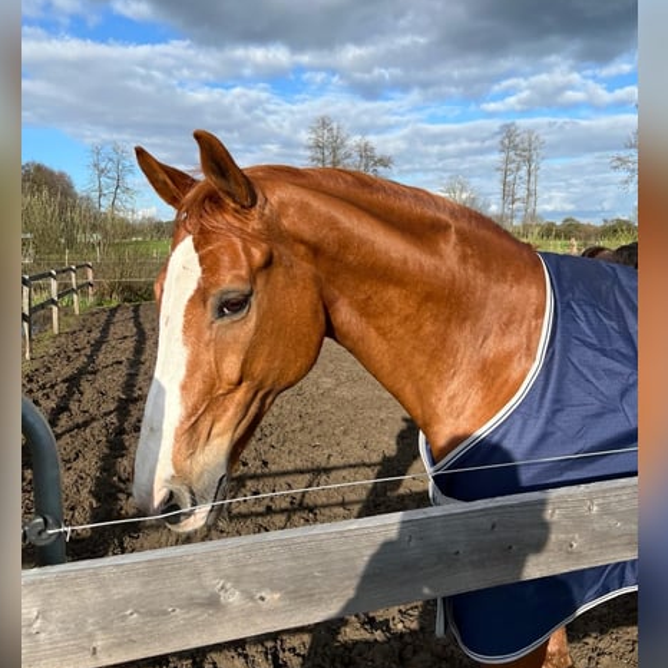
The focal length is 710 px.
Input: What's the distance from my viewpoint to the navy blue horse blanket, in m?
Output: Depth: 1.5 m.
